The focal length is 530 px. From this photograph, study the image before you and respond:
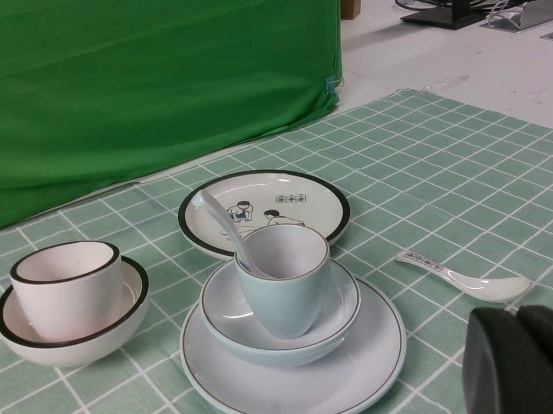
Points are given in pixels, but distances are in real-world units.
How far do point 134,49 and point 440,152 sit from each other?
0.430 metres

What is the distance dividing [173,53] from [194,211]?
215 mm

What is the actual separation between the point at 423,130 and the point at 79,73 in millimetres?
496

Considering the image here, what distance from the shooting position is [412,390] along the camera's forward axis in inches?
15.49

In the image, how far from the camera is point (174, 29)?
66.1 centimetres

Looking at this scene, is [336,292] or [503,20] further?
[503,20]

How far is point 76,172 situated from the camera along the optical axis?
0.641m

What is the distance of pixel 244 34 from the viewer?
28.78 inches

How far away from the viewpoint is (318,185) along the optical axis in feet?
2.069

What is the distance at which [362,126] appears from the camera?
836 millimetres

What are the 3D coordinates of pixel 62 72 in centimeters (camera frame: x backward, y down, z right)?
(-59.4, -14.8, -23.3)

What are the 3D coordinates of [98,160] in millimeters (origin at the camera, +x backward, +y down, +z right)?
(-655, -56, -215)

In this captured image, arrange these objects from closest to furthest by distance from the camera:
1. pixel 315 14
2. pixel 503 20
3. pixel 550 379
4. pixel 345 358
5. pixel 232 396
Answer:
pixel 550 379 < pixel 232 396 < pixel 345 358 < pixel 315 14 < pixel 503 20

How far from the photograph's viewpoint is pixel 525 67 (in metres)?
1.085

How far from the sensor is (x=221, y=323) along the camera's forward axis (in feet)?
1.363

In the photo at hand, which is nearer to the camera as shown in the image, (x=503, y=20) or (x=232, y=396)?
(x=232, y=396)

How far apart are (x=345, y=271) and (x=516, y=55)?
37.57 inches

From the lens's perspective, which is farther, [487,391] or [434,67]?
[434,67]

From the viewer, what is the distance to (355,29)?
139.8 centimetres

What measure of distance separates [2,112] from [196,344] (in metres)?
0.339

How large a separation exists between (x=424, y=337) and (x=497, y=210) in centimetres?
24.3

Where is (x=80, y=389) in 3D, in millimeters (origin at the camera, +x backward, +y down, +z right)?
(-405, 138, -147)

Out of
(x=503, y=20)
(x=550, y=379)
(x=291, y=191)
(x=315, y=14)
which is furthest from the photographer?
(x=503, y=20)
